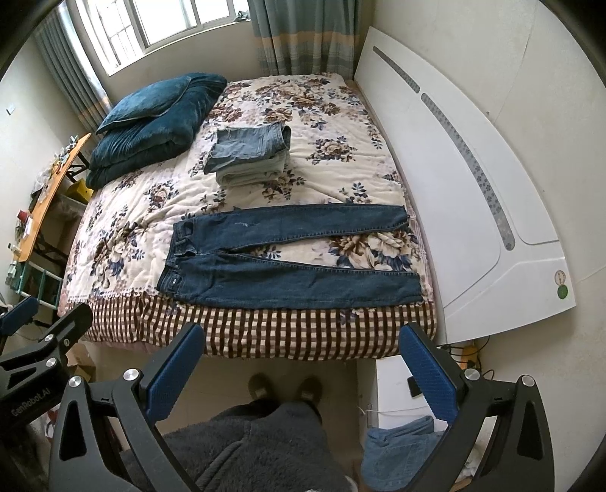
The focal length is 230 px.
> Looking at this photo, what's the depth of the surface at (338,372)?
1.024 m
> The surface at (483,276) vs the surface at (249,218): is the first one farther from the camera? Return a boolean.
false
> What distance is the surface at (475,198) from the camera at?
0.519 m
> I'm wondering how far the surface at (249,218) is from the surface at (475,198).
0.746 m
> Based on this photo, what's the distance between the surface at (224,121) and the surface at (221,382)?
1.385 m
